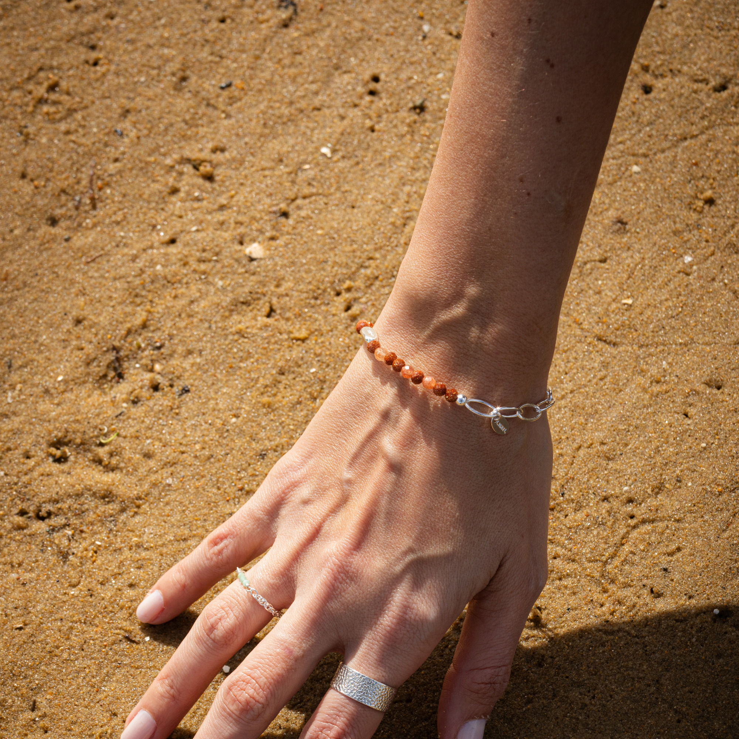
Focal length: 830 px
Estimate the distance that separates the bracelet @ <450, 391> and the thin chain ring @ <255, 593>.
3.4 inches
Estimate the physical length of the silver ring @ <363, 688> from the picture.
0.7 inches
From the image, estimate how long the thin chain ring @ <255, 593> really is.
0.8 inches
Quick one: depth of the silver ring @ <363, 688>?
9.3 inches
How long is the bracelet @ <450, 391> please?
2.3 inches
